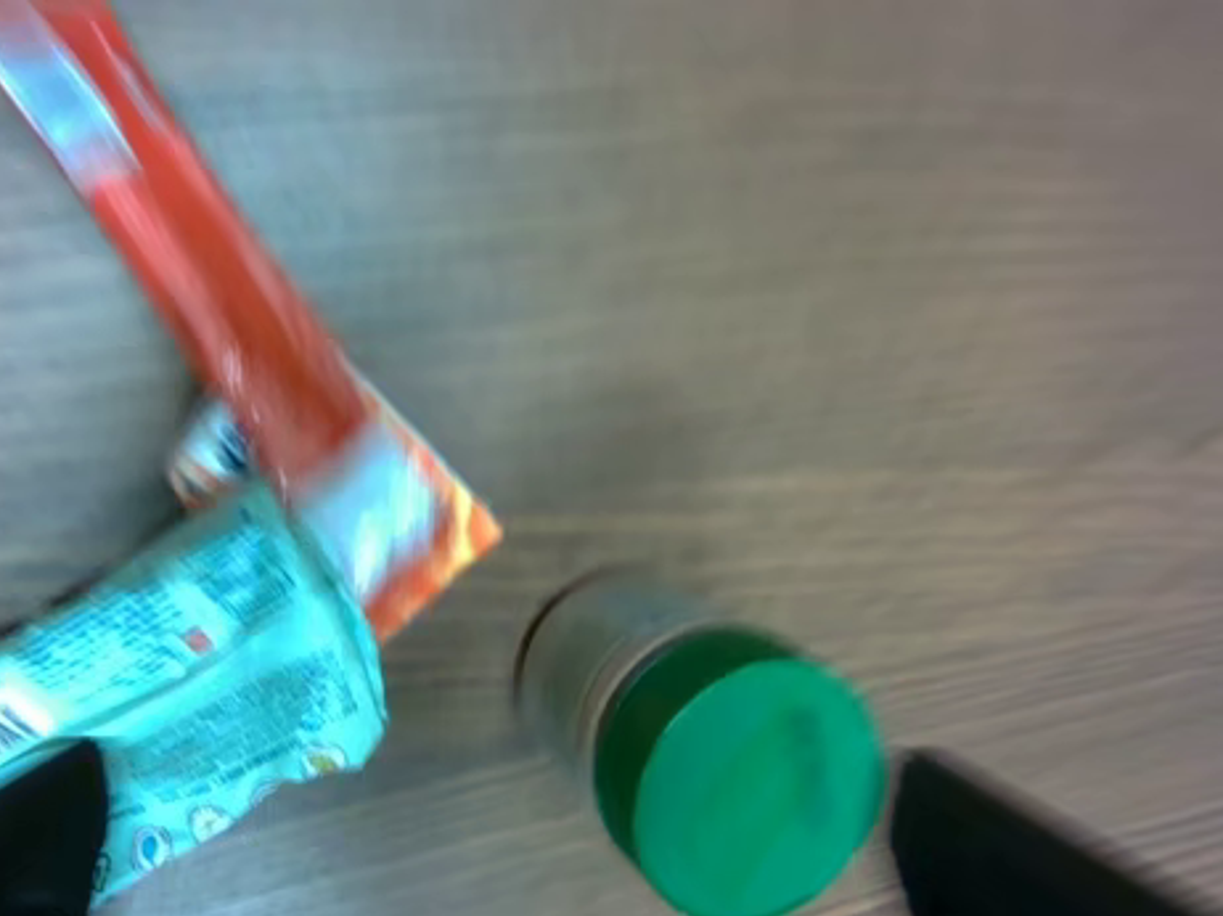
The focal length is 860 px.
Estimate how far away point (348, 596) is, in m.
0.207
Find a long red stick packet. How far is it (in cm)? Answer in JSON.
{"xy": [403, 528], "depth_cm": 22.3}
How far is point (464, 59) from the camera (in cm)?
24.2
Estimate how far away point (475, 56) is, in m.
0.243
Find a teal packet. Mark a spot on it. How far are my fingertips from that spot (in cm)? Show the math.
Where the fingertips would meet: at (504, 788), depth ≈ 9.5 cm
Teal packet: at (205, 663), depth ≈ 20.1 cm
Forward = object depth − fingertip depth = 20.1 − 9.5 = 10.6 cm
Right of the fingertips ≈ -7.0 cm
Down from the fingertips ≈ 1.0 cm
Total distance = √(forward² + right² + down²) = √(10.6² + (-7.0)² + 1.0²) = 12.7 cm
